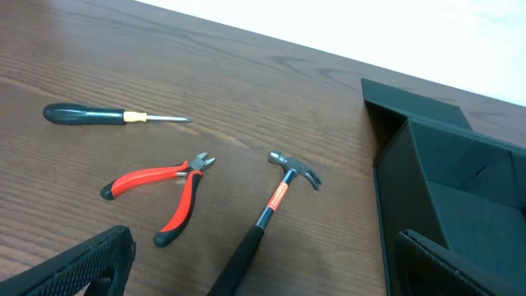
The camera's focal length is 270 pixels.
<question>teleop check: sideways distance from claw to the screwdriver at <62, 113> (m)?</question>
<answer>0.213m left.</answer>
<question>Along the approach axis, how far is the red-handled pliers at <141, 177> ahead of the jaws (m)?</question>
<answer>0.145m.</answer>
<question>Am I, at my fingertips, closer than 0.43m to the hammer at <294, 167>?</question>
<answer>Yes.</answer>
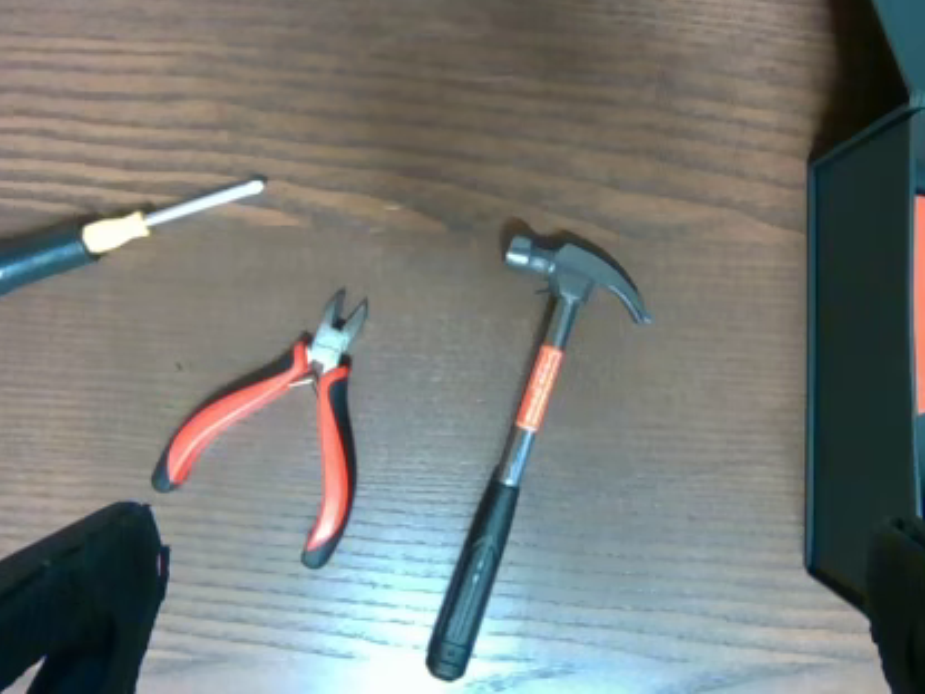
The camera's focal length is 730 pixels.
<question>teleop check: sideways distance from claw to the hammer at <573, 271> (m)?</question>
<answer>0.024m right.</answer>
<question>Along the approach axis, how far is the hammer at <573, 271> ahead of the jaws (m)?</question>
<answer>0.210m.</answer>
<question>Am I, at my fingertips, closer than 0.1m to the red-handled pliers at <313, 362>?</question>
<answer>No.</answer>
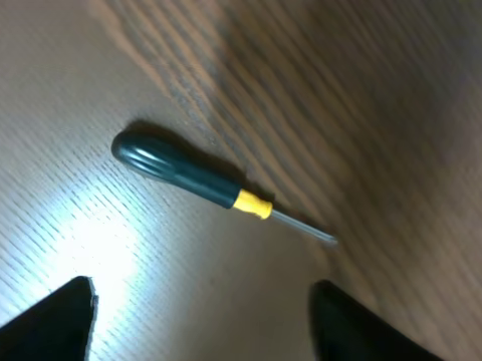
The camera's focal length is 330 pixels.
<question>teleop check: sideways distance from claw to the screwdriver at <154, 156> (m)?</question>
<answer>0.027m left.</answer>
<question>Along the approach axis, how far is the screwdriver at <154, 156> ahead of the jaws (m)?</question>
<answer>0.099m.</answer>
